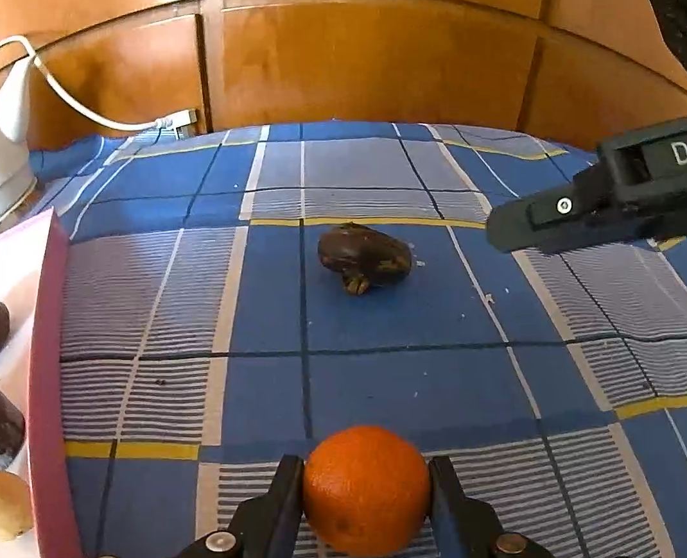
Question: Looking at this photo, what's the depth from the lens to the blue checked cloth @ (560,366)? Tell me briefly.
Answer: The blue checked cloth @ (560,366) sits about 0.168 metres away.

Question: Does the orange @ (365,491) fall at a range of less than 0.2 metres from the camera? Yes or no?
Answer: yes

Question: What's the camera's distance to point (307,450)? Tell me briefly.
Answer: 0.131 metres from the camera.

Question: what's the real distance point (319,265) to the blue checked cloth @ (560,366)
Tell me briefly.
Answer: It comes to 0.136 metres.

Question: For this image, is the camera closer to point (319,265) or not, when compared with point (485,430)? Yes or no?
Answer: no

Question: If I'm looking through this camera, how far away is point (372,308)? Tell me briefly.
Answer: Somewhere near 0.192 metres.

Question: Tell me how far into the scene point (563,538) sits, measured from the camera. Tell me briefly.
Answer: Around 0.101 metres.

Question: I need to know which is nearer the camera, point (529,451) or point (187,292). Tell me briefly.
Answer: Point (529,451).

